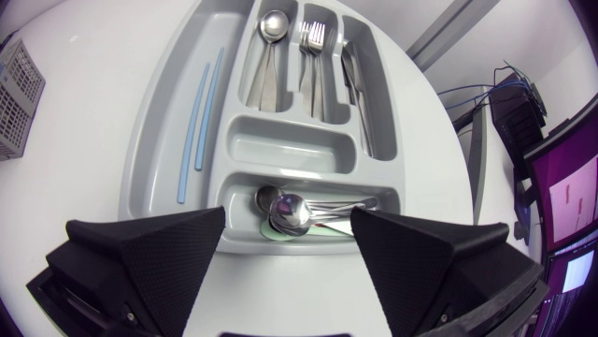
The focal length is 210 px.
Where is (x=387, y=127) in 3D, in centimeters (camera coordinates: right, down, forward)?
(12.2, -3.8, 24.6)

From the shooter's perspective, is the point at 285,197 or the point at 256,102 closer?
the point at 285,197

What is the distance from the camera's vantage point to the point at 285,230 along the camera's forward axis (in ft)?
0.596

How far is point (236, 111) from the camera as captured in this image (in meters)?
0.184

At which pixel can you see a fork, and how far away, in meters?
(317,42), 0.304 meters

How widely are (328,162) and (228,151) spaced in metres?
0.109

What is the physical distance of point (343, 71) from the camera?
0.304m

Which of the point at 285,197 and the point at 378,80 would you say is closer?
the point at 285,197

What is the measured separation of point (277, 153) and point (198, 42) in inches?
8.03

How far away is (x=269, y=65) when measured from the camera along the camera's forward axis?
0.262 metres

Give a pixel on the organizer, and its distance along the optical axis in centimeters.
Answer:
(160, 123), 19.1 centimeters

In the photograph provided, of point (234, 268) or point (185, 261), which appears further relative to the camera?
point (234, 268)

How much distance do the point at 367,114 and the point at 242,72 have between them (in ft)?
0.592

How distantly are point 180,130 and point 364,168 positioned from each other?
198 mm

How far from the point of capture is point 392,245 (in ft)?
0.231

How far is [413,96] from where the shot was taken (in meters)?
0.353

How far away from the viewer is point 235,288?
0.170 metres

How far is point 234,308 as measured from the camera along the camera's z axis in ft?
0.531

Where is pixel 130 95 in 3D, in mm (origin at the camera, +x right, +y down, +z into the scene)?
(-199, -77, 201)

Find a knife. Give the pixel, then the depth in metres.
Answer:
[355,85], 0.295 metres
